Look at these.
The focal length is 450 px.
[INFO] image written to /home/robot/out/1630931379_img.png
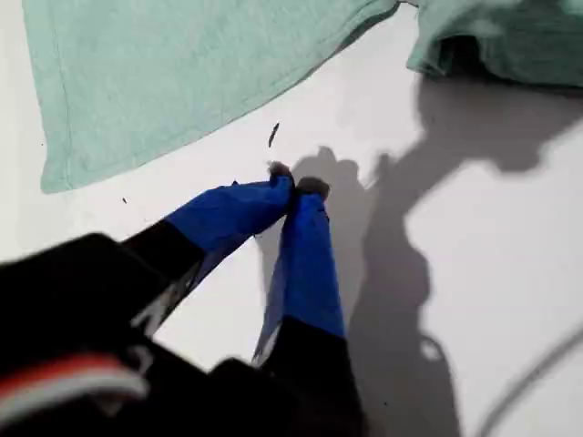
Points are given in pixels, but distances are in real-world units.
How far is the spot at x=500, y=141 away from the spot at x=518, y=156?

0.7 cm.

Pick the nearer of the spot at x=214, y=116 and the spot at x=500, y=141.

The spot at x=500, y=141.

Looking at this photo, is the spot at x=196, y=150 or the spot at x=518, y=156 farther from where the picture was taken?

The spot at x=196, y=150.

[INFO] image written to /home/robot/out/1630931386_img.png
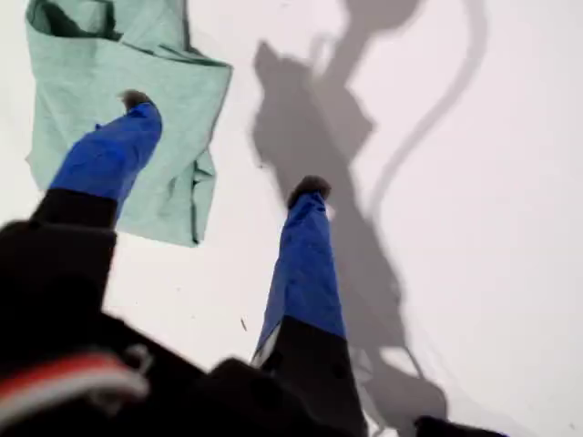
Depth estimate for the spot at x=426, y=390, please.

30.1 cm.

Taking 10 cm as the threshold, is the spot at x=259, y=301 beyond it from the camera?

Yep.

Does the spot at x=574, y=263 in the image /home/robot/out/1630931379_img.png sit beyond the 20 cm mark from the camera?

Nope.

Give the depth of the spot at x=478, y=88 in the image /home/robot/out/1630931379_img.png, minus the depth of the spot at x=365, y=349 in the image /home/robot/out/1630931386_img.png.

-16.4 cm.

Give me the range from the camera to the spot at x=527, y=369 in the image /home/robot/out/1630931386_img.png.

27.6 cm.

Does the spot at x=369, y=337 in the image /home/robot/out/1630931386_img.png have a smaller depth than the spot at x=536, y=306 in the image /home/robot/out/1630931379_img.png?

Nope.

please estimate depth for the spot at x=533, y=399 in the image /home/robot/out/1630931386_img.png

28.0 cm.

